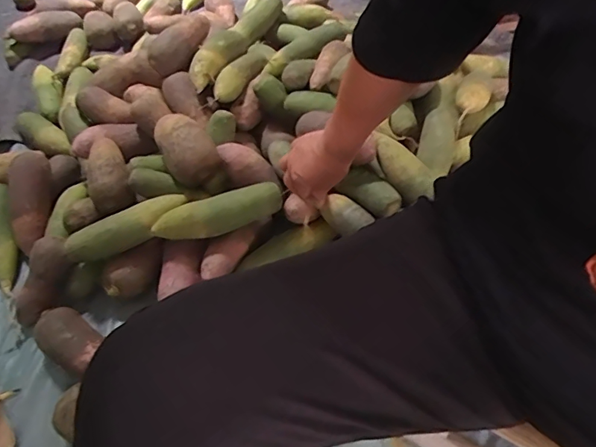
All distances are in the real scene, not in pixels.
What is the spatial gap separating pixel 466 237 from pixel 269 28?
2.952 feet

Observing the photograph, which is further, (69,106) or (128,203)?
(69,106)

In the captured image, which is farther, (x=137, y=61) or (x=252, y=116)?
(x=137, y=61)

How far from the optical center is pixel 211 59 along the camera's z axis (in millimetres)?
878

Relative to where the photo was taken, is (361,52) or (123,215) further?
(123,215)

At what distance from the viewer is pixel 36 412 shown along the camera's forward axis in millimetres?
641

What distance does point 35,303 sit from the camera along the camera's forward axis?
69.2 cm

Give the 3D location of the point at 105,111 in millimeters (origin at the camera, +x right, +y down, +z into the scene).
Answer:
(-386, -225, 918)

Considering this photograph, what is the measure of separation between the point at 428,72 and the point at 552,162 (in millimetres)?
216

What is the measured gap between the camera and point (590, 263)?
242 millimetres

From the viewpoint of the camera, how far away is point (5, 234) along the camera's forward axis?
78.0 cm

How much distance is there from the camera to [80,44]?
1.204 meters

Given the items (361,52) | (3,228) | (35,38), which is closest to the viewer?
(361,52)

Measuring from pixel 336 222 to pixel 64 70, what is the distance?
836mm

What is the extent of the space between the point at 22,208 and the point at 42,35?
695 mm

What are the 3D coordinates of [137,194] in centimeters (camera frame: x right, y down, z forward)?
(-26.6, -4.8, 76.4)

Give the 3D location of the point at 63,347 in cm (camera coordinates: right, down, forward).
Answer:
(-32.4, 17.1, 63.1)

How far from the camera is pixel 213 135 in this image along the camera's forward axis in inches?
32.81

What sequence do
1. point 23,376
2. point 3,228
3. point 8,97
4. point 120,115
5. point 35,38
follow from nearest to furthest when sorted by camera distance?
point 23,376
point 3,228
point 120,115
point 8,97
point 35,38

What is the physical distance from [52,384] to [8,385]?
0.064 m

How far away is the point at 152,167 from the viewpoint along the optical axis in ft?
2.647

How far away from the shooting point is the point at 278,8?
109.8cm

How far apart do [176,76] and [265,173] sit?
298 mm
